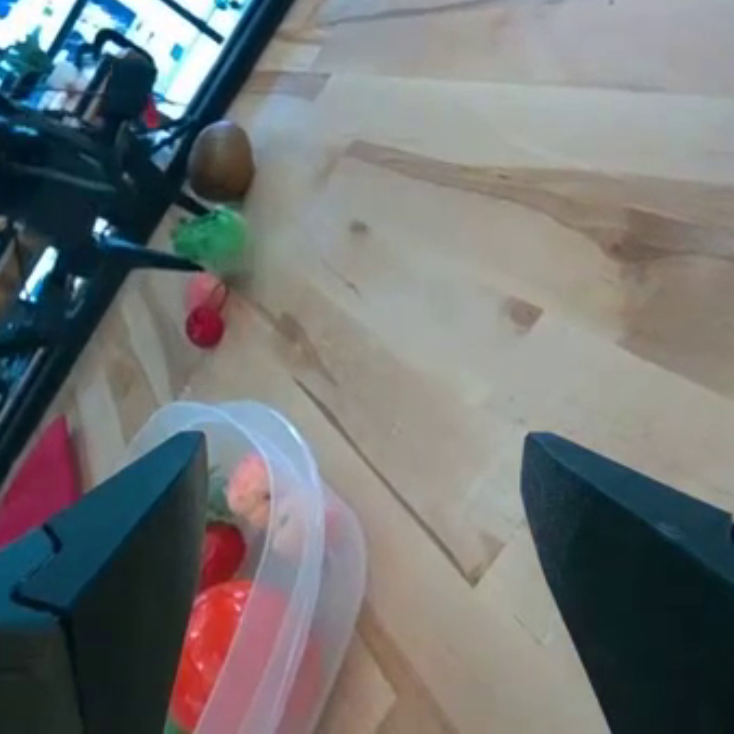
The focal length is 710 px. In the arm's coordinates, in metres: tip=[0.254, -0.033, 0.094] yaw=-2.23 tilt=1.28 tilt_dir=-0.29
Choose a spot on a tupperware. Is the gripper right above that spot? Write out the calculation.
Tupperware: at (280, 540)
Going straight down, the gripper lands at: (732, 629)
Offset right in the image ≈ -0.107 m
Offset up in the image ≈ 0.048 m
Image right, in the arm's axes = (cos(yaw), sin(yaw)) = (cos(-2.23), sin(-2.23)) = (-0.612, -0.790)
Image up, in the arm's axes = (-sin(yaw), cos(yaw)) = (0.790, -0.612)
Move = offset right * image right + offset up * image up = -0.107 * (-0.612, -0.790) + 0.048 * (0.790, -0.612) = (0.103, 0.055) m
Goal = tip + move = (0.254, -0.033) + (0.103, 0.055) = (0.357, 0.022) m
Length of the move = sqrt(0.103^2 + 0.055^2) = 0.117 m
Lined up (within 0.02 m)? 0.117 >= 0.02, so no
